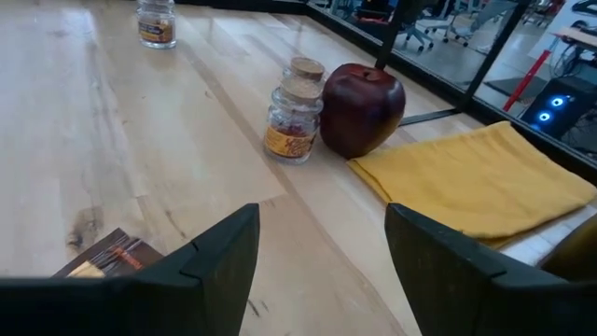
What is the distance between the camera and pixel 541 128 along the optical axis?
2.199 metres

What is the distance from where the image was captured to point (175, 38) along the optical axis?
14.71 inches

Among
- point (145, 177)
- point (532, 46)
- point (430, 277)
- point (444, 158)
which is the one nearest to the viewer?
point (430, 277)

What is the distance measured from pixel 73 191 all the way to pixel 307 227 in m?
0.145

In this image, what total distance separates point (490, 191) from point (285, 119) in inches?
7.53

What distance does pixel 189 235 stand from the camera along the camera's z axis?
17.5 centimetres

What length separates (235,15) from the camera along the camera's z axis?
0.528m

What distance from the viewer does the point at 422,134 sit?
0.334m

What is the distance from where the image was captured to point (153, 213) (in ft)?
0.597

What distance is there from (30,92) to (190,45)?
0.190 m

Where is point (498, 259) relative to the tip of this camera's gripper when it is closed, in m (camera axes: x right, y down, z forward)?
(0.032, 0.001, -0.045)

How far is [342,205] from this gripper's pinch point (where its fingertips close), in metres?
0.115

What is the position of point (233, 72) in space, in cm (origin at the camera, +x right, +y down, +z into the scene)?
(-7.5, -11.0, 35.4)

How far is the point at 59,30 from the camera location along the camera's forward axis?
34.1cm

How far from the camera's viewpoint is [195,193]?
20.1 cm

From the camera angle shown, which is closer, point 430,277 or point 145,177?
point 430,277

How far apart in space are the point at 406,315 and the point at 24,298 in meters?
0.173

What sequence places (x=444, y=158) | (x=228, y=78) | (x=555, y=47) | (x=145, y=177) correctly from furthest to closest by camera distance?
(x=555, y=47) → (x=228, y=78) → (x=444, y=158) → (x=145, y=177)

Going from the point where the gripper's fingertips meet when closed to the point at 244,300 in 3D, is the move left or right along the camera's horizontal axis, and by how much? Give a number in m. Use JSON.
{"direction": "left", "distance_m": 0.026}

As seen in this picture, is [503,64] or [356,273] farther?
[503,64]

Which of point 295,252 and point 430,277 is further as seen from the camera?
point 295,252

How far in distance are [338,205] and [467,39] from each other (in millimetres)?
4521

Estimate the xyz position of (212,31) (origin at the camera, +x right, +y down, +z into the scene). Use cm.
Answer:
(-12.6, -19.8, 44.3)

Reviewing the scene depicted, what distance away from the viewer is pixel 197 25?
0.450 meters

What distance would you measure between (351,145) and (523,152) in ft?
0.707

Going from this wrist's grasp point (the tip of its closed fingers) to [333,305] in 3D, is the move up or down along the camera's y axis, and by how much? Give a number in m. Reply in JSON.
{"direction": "down", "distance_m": 0.056}

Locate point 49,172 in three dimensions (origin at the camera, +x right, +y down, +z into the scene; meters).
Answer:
(-0.156, 0.004, 0.188)
